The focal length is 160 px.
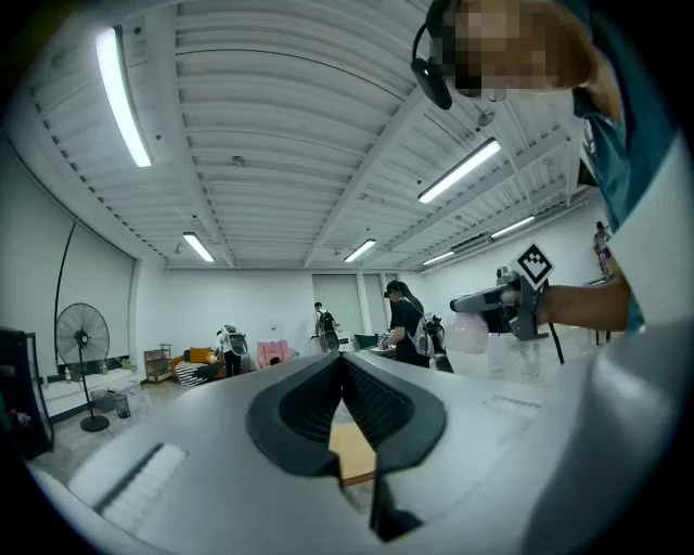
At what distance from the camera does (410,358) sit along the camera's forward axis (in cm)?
135.9

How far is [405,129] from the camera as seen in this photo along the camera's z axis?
112.5cm

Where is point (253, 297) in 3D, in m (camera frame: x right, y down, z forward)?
(-2.385, 0.579, 3.946)

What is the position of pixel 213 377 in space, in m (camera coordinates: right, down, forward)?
(-2.754, 2.159, 2.539)

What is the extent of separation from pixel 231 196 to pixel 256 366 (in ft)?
12.605

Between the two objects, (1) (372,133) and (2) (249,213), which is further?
(2) (249,213)

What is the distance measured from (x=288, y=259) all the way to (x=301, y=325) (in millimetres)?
1867

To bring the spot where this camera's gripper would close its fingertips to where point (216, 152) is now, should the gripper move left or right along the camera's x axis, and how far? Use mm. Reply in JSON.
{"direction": "left", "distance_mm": 1324}

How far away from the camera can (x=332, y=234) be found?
3.364m

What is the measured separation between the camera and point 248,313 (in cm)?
379.2

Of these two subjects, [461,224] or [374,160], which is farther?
[461,224]

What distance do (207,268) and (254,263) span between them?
1305mm

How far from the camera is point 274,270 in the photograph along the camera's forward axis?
4.386 meters

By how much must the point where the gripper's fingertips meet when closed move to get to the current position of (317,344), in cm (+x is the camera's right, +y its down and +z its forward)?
(-68.4, 168.7, 380.1)

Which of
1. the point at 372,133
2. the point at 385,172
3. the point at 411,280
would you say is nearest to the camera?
the point at 372,133

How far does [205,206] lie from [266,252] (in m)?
1.982

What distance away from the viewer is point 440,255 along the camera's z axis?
5019 mm

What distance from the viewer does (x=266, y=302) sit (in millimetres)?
4054

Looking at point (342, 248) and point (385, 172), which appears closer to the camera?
point (385, 172)

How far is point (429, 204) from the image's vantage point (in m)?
2.643

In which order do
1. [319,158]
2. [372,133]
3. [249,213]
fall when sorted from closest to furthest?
[372,133] → [319,158] → [249,213]

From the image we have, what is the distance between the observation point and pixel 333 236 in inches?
136.19

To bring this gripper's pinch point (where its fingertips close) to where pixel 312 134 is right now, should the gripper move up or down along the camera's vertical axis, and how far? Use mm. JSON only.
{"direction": "up", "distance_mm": 1434}

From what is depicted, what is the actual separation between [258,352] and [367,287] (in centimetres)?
391.8

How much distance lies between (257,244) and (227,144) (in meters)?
2.341

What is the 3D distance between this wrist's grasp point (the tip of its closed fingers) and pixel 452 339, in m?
0.236

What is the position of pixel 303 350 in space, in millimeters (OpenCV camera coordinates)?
(-1098, 2027, 4089)
